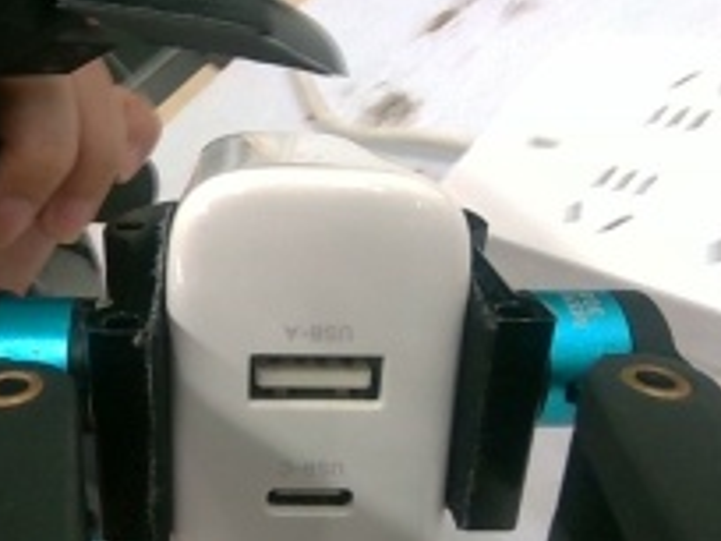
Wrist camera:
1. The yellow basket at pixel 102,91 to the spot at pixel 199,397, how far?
There isn't a yellow basket in this view.
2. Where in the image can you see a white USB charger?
309,266
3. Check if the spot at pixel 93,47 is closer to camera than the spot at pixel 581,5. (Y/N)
Y.
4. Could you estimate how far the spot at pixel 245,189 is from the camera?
The spot at pixel 245,189 appears at a camera distance of 0.084 meters.
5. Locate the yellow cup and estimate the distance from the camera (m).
I can't answer that: there isn't a yellow cup in the photo.
